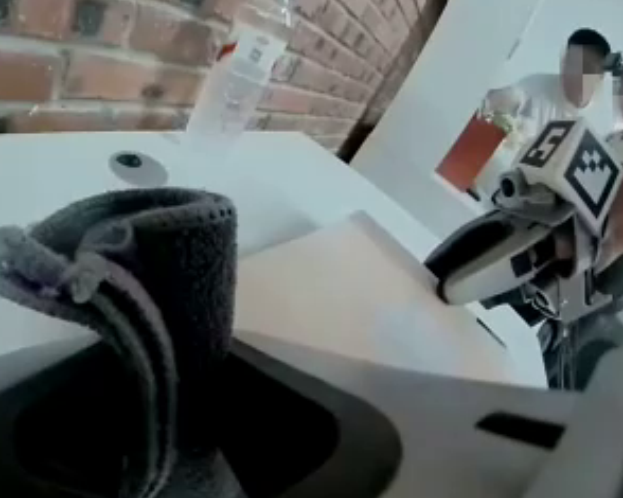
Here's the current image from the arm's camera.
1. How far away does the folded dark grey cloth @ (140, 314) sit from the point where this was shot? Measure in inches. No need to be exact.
Approx. 3 inches
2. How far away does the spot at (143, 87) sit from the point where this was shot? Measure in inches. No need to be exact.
Approx. 11 inches
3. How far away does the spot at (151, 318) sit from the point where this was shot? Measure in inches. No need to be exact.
Approx. 3 inches
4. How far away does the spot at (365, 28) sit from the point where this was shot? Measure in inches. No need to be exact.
Approx. 27 inches
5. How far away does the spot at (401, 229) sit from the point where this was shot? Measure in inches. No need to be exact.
Approx. 22 inches
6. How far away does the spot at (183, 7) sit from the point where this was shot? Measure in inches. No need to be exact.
Approx. 10 inches
